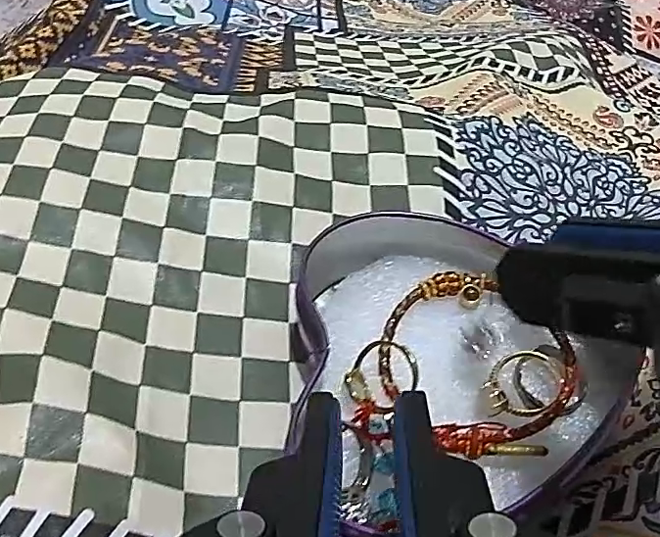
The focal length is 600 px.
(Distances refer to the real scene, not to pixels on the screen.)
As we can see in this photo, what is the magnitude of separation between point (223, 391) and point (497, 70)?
9.44 inches

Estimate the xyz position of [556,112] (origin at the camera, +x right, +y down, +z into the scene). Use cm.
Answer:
(12.2, -8.5, 30.4)

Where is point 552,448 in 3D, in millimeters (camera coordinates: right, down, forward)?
(54, 44, 135)

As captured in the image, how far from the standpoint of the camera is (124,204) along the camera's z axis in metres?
0.198

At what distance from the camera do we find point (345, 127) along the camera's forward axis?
24.1 centimetres

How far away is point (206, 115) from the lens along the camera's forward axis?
233 mm

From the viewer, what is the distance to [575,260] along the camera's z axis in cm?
11.6

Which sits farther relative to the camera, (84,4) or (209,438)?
(84,4)

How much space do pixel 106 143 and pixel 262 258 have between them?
0.245 feet

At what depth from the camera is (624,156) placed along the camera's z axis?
281 mm

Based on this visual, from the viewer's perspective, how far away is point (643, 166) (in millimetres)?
275

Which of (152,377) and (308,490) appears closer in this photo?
(308,490)

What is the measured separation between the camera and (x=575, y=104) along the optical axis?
1.014 feet

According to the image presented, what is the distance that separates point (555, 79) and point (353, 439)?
266 millimetres

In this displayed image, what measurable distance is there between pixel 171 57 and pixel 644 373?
0.857 ft

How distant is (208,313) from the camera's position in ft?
0.619

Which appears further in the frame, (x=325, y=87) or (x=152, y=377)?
(x=325, y=87)
